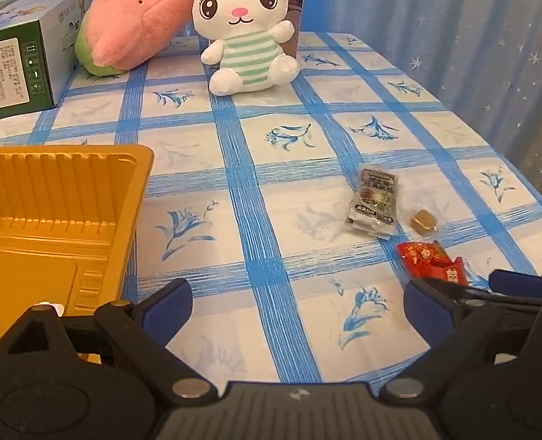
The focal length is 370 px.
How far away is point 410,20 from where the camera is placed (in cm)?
65.8

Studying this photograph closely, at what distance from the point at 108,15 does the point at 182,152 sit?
257 mm

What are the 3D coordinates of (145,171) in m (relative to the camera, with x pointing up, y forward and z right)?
(0.034, 0.255, -0.092)

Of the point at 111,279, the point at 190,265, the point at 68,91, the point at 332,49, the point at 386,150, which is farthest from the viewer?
the point at 332,49

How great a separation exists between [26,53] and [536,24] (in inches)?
41.53

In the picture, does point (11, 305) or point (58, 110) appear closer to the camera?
point (11, 305)

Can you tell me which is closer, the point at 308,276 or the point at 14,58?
the point at 308,276

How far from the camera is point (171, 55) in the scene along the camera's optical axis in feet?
1.782

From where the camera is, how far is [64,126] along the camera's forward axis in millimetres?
390

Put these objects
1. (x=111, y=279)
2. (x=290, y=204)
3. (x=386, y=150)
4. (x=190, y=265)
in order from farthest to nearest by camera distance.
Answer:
(x=386, y=150)
(x=290, y=204)
(x=190, y=265)
(x=111, y=279)

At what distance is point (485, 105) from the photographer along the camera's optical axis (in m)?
0.822

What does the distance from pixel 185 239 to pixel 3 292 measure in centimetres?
17.0

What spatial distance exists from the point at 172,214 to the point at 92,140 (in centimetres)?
15.4

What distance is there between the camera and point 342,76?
527mm

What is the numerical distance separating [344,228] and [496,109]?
0.813 m

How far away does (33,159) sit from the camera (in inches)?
10.23

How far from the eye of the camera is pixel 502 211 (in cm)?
34.5

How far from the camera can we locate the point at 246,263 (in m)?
0.286

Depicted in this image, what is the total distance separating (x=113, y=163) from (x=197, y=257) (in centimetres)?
10.1

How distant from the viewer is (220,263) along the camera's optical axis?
28.4 cm

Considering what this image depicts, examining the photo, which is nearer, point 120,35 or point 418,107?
point 120,35

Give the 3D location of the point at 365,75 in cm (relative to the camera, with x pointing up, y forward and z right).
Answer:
(23.3, 54.1, 15.0)

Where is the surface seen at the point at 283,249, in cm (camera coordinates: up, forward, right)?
(-2.4, 29.8, 1.0)
